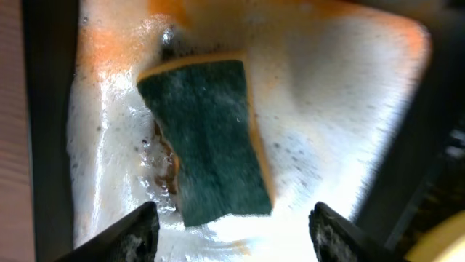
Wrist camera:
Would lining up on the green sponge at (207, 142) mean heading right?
No.
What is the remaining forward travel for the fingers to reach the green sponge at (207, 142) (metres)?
0.031
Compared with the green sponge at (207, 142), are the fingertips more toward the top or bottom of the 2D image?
Bottom.
